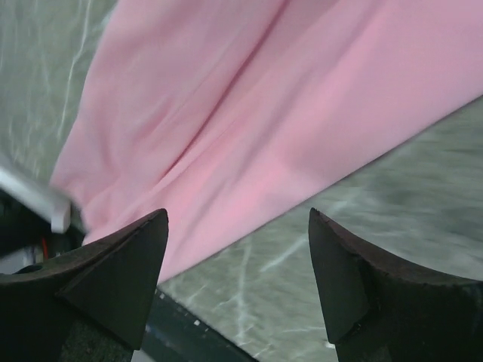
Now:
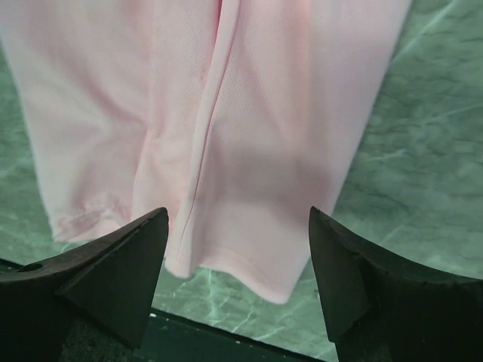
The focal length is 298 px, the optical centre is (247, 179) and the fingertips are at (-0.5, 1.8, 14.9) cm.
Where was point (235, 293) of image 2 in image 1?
[259, 322]
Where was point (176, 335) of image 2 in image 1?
[211, 346]
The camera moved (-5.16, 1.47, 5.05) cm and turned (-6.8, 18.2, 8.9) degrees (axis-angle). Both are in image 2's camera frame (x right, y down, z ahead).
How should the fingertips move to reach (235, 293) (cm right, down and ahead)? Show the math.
Match in image 1: (259, 322)
Lens distortion: small
With the camera's turn undone = (259, 322) rotated by (6.8, -18.2, -8.9) degrees = (184, 288)
Disparity in x = 184 - 235 = -51 px
Pixels from centre = 184 - 247 = -63 px
Depth = (focal length × move right - pixels from centre × move ahead) / disparity = (298 × (-5.16) - (-63) × 5.05) / (-51) = (-1537.68 - (-318.15)) / (-51) = -1219.53 / (-51) = 23.9 cm
Right of the camera = (x - centre x) × depth / focal length = (235 - 247) × 23.9 / 298 = -1.0 cm
Down from the camera = (y - centre y) × depth / focal length = (293 - 179) × 23.9 / 298 = 9.1 cm
Offset = (right, down, depth) - fingertips = (-1.0, 9.1, 23.9) - (-0.5, 1.8, 14.9) = (-0.5, 7.3, 9.0) cm
Would closing now pinch that exact spot? no
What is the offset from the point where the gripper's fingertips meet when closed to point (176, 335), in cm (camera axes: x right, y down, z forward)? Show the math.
Match in image 1: (211, 346)
Lens distortion: small
With the camera's turn undone = (211, 346) rotated by (6.8, -18.2, -8.9) degrees = (139, 324)
Disparity in x = 139 - 176 = -37 px
Pixels from centre = 139 - 247 = -108 px
Depth = (focal length × move right - pixels from centre × move ahead) / disparity = (298 × (-5.16) - (-108) × 5.05) / (-37) = (-1537.68 - (-545.4)) / (-37) = -992.28 / (-37) = 26.8 cm
Right of the camera = (x - centre x) × depth / focal length = (176 - 247) × 26.8 / 298 = -6.4 cm
Down from the camera = (y - centre y) × depth / focal length = (335 - 179) × 26.8 / 298 = 14.0 cm
Offset = (right, down, depth) - fingertips = (-6.4, 14.0, 26.8) - (-0.5, 1.8, 14.9) = (-5.9, 12.2, 11.9) cm
Would closing now pinch that exact spot? no
